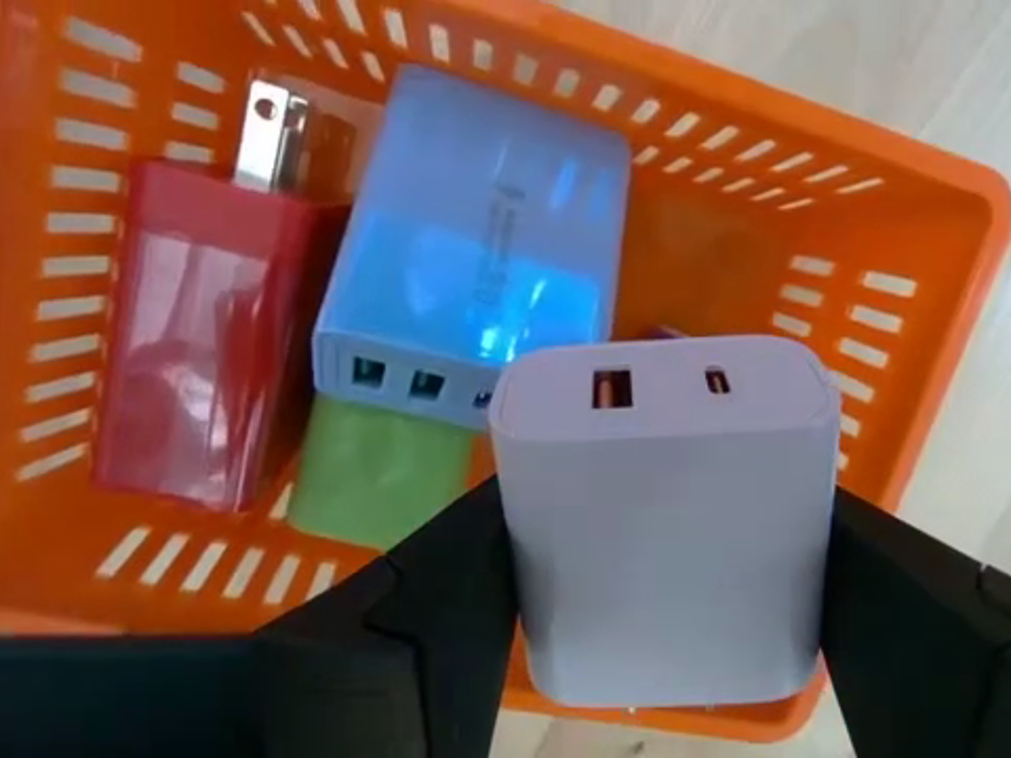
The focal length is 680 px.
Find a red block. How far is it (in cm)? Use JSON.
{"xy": [186, 346], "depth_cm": 10.8}
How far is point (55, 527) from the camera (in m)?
0.116
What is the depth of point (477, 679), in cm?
8.2
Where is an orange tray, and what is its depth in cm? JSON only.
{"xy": [904, 274], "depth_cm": 12.5}
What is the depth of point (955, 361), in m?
0.117
